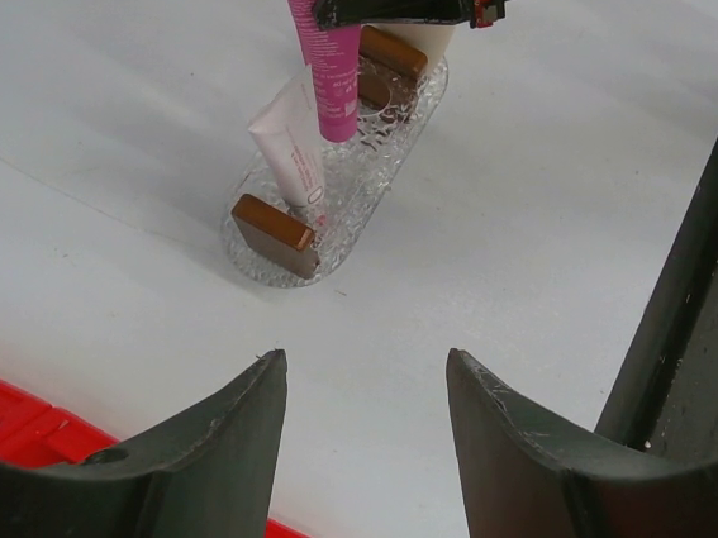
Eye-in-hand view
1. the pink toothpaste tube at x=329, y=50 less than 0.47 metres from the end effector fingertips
Yep
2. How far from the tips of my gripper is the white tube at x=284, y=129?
0.181 metres
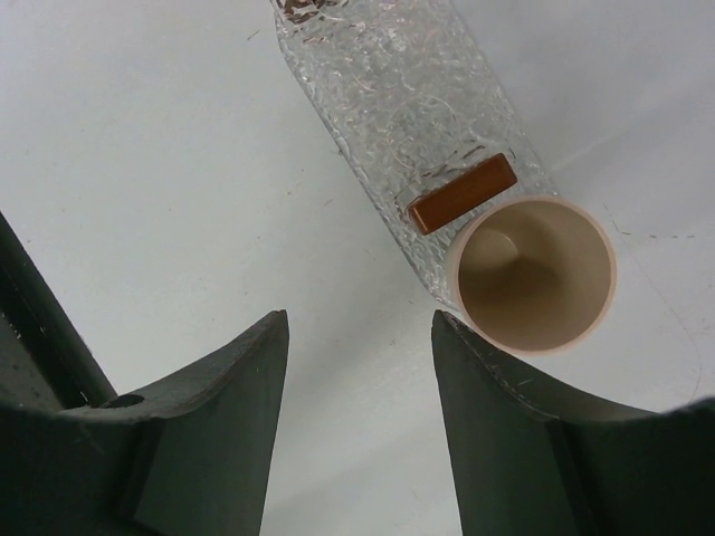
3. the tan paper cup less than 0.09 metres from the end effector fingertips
Nope
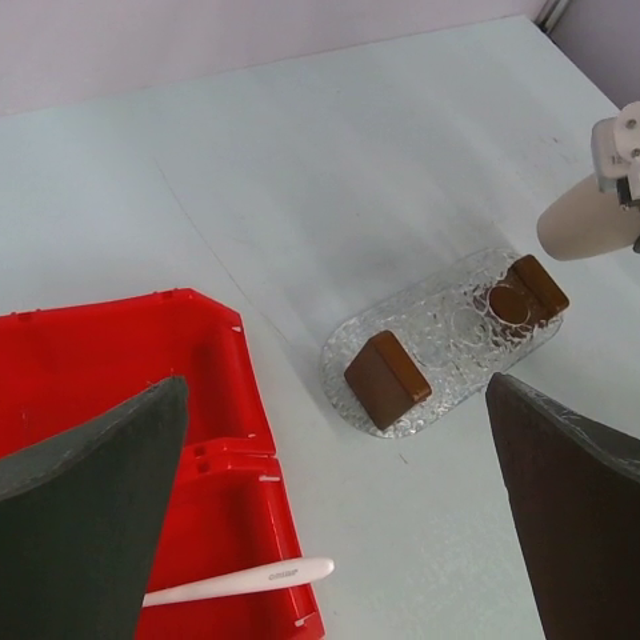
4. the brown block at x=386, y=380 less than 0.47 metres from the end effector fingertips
Yep
